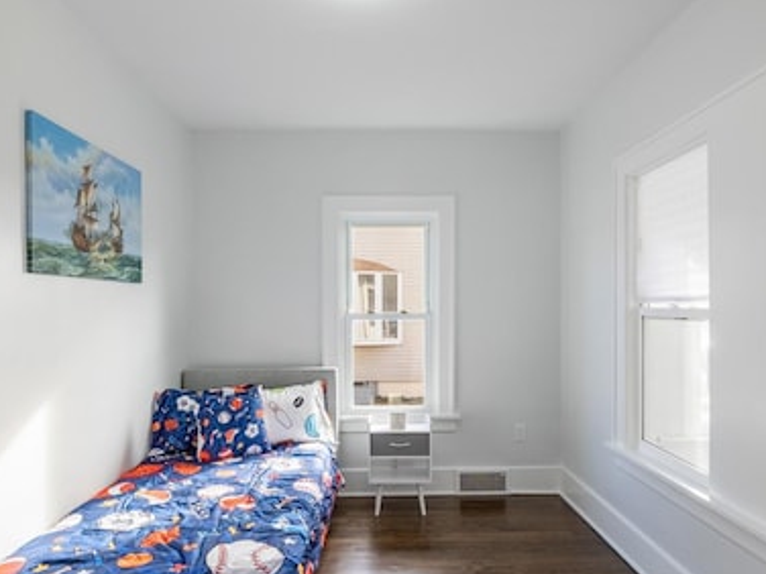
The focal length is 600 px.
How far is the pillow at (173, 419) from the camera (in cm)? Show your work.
Endpoints: (173, 388), (173, 457)
Actual span ≈ 39.4 cm
Apparent span = 457 - 388 = 69 px
Distance = focal length × actual span / apparent span = 600 × 39.4 / 69 = 342.6 cm
